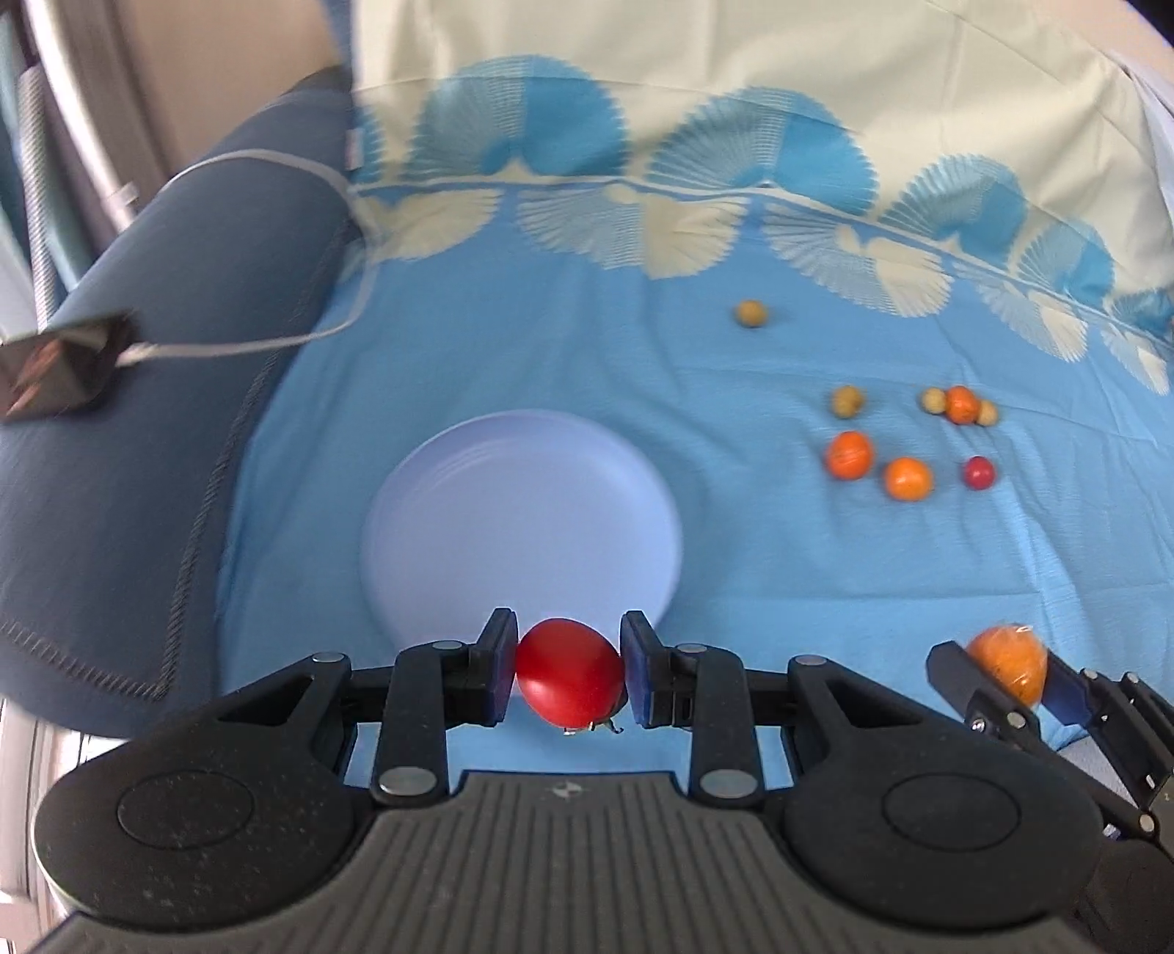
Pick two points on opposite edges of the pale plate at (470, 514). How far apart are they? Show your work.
Real size ≈ 20.1 cm
Edge pixels: (362, 533), (679, 520)
Apparent size = √((679 − 362)² + (533 − 520)²) = 317 px
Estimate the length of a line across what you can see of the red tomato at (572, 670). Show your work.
Real size ≈ 2.6 cm
Edge pixels: (534, 711), (604, 637)
Apparent size = √((604 − 534)² + (711 − 637)²) = 102 px
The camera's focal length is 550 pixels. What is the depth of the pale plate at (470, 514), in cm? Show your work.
Depth = focal length × real size ÷ apparent size = 550 × 20.1 ÷ 317 = 34.9 cm
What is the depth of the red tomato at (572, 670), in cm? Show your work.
Depth = focal length × real size ÷ apparent size = 550 × 2.6 ÷ 102 = 14.0 cm
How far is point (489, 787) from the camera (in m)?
0.059
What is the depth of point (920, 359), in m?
0.460
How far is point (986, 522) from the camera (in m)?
0.366
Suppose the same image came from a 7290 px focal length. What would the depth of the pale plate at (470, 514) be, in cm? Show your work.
Depth = focal length × real size ÷ apparent size = 7290 × 20.1 ÷ 317 = 462.2 cm
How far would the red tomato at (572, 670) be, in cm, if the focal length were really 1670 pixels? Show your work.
Depth = focal length × real size ÷ apparent size = 1670 × 2.6 ÷ 102 = 42.6 cm
